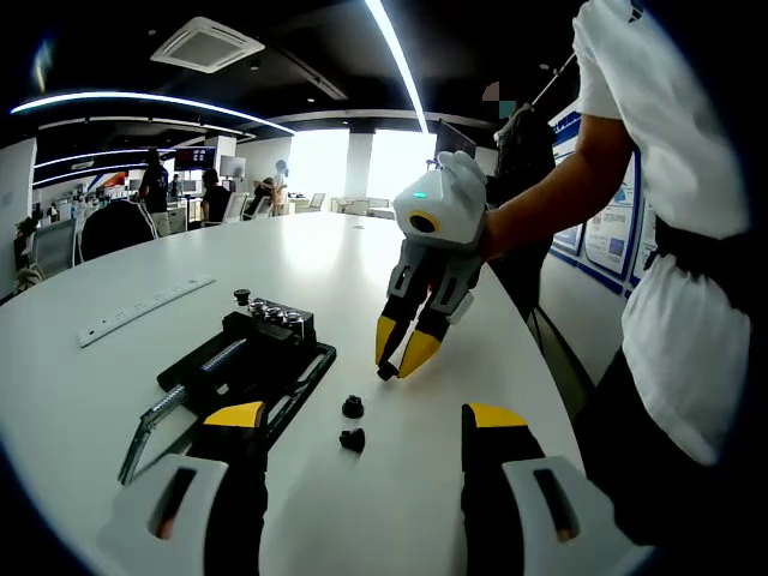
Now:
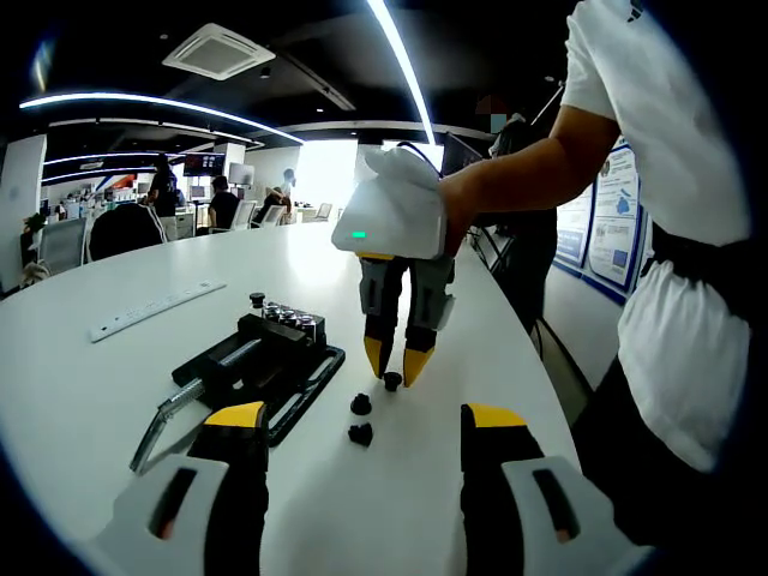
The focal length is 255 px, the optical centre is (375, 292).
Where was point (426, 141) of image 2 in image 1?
[419, 129]
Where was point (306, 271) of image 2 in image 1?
[297, 263]
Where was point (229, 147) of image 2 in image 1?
[220, 139]
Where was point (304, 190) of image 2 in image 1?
[296, 180]
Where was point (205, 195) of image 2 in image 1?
[197, 188]
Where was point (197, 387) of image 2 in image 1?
[179, 394]
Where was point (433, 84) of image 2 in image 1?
[427, 73]
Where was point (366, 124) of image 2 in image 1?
[358, 113]
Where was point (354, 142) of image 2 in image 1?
[346, 131]
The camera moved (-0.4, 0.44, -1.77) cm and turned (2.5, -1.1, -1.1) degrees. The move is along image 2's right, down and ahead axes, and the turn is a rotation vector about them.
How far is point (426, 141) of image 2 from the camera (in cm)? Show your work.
Same point in image 1: (419, 129)
Lens distortion: too large to triangulate
Estimated depth: about 458.7 cm
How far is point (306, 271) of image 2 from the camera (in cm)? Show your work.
Same point in image 1: (297, 263)
Lens distortion: small
Corrected for the turn = (297, 263) rotated by (-2.5, 1.1, 1.1) degrees = (303, 273)
Parallax in x = 303 - 306 = -3 px, too small to triangulate
Estimated depth: about 59.9 cm
